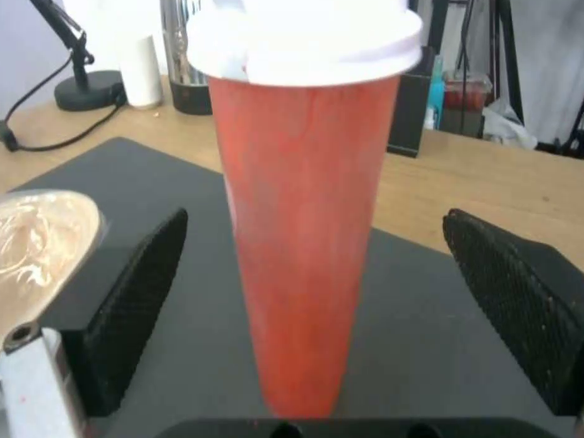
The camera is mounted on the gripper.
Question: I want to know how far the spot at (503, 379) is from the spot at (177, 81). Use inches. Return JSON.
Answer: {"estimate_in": 22.0}

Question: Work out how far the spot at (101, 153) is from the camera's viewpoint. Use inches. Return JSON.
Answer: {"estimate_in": 18.3}

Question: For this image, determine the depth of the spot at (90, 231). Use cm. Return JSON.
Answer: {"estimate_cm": 22.4}

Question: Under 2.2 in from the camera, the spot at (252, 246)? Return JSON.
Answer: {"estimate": false}

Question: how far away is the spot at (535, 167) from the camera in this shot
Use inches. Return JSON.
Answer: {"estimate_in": 16.7}

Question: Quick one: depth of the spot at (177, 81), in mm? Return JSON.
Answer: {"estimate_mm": 550}

